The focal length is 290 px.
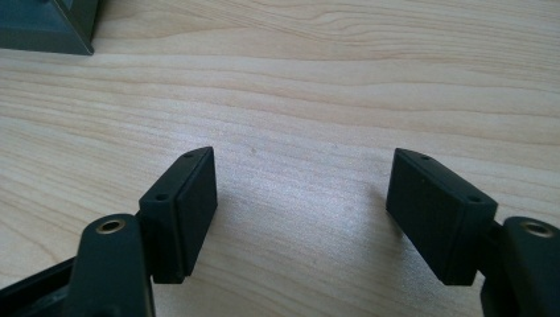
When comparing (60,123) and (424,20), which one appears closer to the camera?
(60,123)

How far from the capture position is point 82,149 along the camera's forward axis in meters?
0.117

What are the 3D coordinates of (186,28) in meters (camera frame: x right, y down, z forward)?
(-0.049, -0.069, 0.152)

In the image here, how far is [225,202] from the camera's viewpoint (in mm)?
108

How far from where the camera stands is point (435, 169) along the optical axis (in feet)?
0.251

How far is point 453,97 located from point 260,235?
0.350ft

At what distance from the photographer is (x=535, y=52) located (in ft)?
0.474

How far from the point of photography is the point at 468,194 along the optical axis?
6.5 centimetres

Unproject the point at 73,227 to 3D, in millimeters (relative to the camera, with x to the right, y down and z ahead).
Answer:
(-75, 25, 103)

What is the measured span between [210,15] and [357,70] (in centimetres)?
8.6

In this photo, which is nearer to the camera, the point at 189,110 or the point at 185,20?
the point at 189,110

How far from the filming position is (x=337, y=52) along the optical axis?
144mm

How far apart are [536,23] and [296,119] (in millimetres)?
148

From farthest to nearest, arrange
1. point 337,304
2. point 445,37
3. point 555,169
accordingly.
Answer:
point 445,37, point 555,169, point 337,304

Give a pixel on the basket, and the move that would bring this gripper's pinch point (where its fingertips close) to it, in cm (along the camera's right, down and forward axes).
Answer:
[50, 24], offset (-11.4, -6.8, 1.9)

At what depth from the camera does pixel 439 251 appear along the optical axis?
7.0cm

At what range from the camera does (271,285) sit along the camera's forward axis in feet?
0.311

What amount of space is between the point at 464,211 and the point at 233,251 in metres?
0.071
